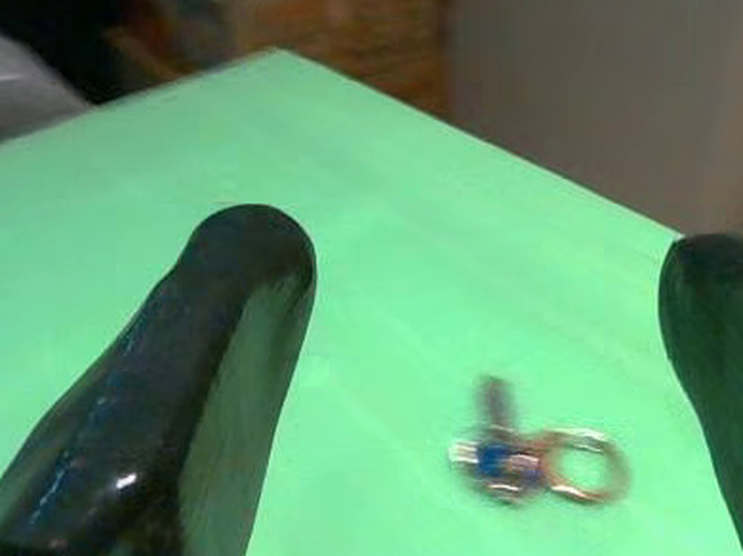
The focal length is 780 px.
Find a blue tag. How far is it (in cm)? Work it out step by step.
Location: (492, 459)
Edges: (475, 458), (537, 466)
Span in pixels = √((537 - 475)² + (466 - 458)²) = 63 px
Real span ≈ 1.9 cm
Distance = focal length × real span / span in pixels = 780 × 1.9 / 63 = 23.5 cm
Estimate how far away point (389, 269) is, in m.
0.33
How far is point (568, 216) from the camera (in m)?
0.36
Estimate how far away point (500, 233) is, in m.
0.35
